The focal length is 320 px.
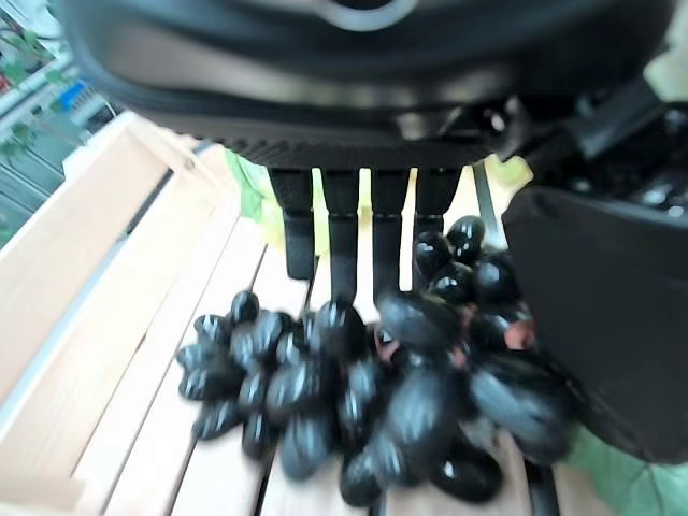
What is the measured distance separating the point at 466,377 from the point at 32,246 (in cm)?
33.2

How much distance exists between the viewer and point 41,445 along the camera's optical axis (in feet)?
0.724

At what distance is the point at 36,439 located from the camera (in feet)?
0.721

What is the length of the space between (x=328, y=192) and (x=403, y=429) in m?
0.085

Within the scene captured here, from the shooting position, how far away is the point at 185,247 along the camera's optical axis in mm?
348

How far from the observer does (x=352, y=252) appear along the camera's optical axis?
0.138 metres

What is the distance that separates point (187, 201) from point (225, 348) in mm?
273

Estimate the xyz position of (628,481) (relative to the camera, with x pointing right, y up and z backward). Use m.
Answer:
(0.090, -0.070, -0.108)

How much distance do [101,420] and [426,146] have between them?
30.3 cm

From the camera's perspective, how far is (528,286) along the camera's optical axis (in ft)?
0.243

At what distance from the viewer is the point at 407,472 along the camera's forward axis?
10.3 centimetres

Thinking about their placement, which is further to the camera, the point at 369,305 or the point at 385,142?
the point at 369,305

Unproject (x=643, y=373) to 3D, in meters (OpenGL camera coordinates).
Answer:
(0.059, -0.021, -0.068)

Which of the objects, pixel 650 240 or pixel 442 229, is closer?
pixel 650 240

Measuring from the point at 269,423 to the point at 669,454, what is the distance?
0.124m

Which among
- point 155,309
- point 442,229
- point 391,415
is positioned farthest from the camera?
point 155,309

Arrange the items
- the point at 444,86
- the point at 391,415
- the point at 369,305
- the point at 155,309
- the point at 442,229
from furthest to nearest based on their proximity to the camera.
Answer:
the point at 155,309
the point at 369,305
the point at 442,229
the point at 391,415
the point at 444,86

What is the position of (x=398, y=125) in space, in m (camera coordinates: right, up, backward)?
(0.006, 0.025, -0.054)

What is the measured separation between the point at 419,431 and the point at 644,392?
56 mm

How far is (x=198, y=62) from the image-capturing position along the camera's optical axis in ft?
0.142

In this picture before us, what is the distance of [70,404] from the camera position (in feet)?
0.797

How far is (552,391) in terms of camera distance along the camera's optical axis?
8.8 centimetres

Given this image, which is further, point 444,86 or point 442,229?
point 442,229
